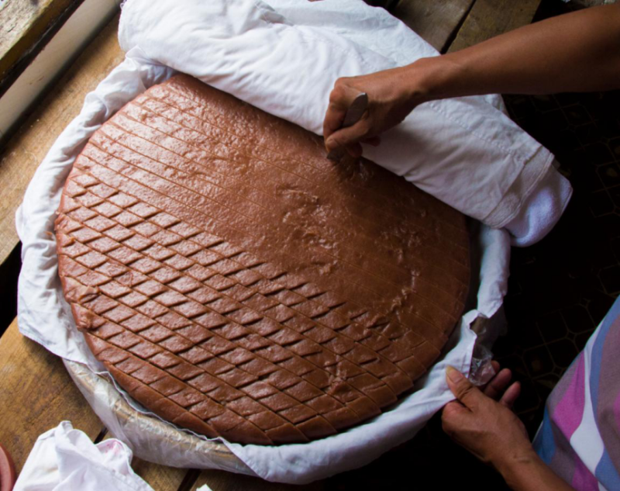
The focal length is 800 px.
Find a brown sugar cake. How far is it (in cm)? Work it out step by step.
Location: (251, 267)
Edges: (65, 190), (440, 348)
Apparent span = sqrt((440 - 65)^2 + (348 - 190)^2) = 407 px
True span: about 52.0 cm
Depth = focal length * true span / apparent span = 800 * 52.0 / 407 = 102.2 cm
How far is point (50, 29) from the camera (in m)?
1.17
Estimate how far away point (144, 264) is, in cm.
100.8
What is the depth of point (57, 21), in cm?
117.8
